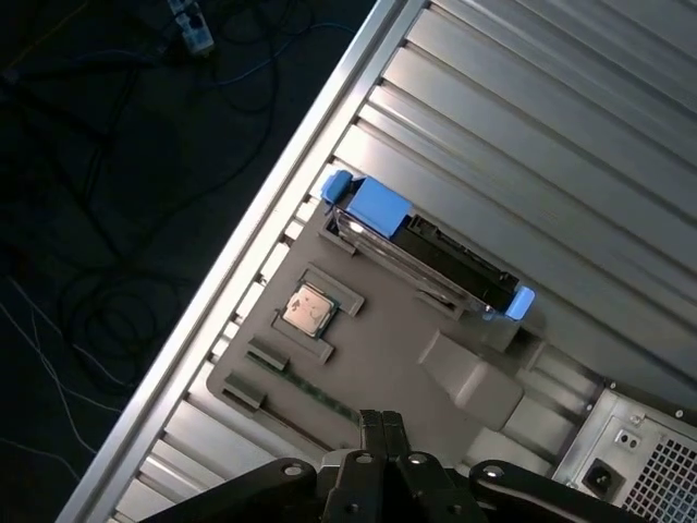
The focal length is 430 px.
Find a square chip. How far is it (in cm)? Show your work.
Location: (308, 311)
Opposite edges: (290, 298), (327, 322)
Size in pixels = √((327 - 290)² + (322 - 298)²) = 44 px
Real size ≈ 3.6 cm
Distance from the camera = focal length · real size / size in pixels = 430 · 3.6 / 44 = 35.2 cm
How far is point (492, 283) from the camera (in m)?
0.214
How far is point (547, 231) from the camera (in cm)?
36.8
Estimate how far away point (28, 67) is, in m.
1.157
